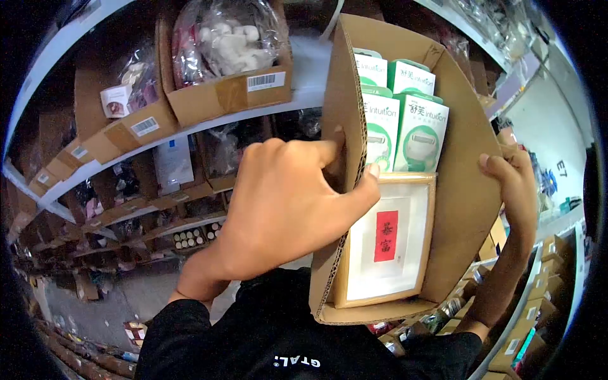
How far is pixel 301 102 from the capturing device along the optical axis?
1.129ft

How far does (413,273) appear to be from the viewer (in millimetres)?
259

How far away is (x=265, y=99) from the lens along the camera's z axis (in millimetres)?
307

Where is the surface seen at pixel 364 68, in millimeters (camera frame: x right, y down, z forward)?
(96, -188, 243)

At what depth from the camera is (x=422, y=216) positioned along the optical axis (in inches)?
9.88

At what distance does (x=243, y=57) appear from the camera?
0.24 m

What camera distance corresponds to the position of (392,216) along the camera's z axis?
250mm

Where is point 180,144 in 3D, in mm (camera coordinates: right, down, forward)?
(-379, -148, 515)

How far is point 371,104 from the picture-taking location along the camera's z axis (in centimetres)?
21.9

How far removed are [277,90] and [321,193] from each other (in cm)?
25.2

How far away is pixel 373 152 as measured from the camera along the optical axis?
245 millimetres

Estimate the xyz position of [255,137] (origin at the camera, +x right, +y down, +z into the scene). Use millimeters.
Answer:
(-125, -146, 504)

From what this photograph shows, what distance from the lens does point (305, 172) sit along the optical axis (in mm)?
115

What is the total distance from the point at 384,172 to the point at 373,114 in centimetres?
8.1
